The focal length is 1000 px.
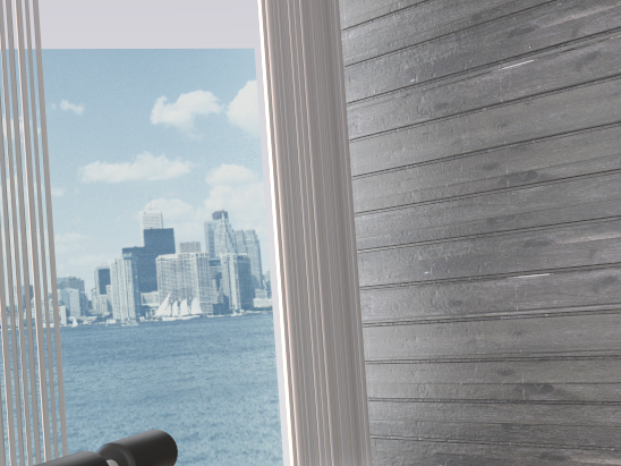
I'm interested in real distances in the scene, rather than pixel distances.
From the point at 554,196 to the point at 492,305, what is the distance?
387 mm

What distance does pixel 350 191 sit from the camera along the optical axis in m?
4.10

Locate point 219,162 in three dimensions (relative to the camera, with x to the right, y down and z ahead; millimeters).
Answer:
(-2967, -2274, 33039)

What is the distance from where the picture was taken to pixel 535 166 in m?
2.91

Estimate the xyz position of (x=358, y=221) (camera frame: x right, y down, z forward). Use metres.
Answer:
(0.16, -0.04, 3.42)

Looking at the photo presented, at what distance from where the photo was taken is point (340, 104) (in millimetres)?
4111

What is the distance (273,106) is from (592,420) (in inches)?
70.4

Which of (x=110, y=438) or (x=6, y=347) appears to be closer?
(x=6, y=347)

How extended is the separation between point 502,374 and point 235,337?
29928mm

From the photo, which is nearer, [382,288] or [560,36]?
[560,36]

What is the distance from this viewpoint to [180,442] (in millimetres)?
31886

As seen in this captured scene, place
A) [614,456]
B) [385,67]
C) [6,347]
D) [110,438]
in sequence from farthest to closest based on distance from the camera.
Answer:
[110,438] → [385,67] → [6,347] → [614,456]

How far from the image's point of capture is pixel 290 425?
3.76 meters

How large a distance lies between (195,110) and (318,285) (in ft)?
97.2

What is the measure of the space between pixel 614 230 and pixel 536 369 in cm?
47

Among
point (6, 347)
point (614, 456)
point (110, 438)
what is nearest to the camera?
point (614, 456)

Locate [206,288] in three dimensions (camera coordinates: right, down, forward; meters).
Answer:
(-3.35, 1.80, 32.56)

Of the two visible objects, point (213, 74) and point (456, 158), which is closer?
point (456, 158)

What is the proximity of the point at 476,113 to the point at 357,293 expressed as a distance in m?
1.22

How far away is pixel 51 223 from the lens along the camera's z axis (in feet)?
10.4

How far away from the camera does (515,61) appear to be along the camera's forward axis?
117 inches

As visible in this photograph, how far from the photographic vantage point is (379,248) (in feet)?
11.0

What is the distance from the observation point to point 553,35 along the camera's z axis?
2.87 metres
